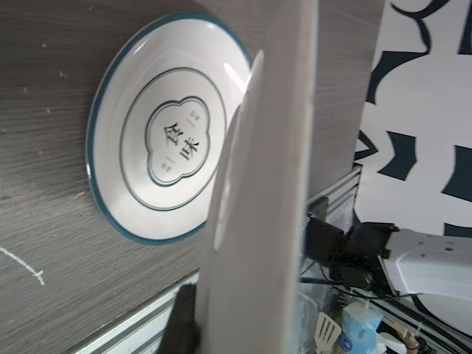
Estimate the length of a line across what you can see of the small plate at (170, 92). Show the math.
True size: about 16.2 cm
Edge pixels: (126, 235), (194, 12)
Apparent size = sqrt((194 - 126)^2 + (235 - 12)^2) = 233 px
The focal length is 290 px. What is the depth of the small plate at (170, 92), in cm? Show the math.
Depth = focal length * true size / apparent size = 290 * 16.2 / 233 = 20.2 cm
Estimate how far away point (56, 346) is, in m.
0.21
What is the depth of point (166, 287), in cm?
28.7
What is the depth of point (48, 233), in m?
0.19
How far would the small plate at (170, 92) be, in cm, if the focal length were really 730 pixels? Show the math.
Depth = focal length * true size / apparent size = 730 * 16.2 / 233 = 50.8 cm
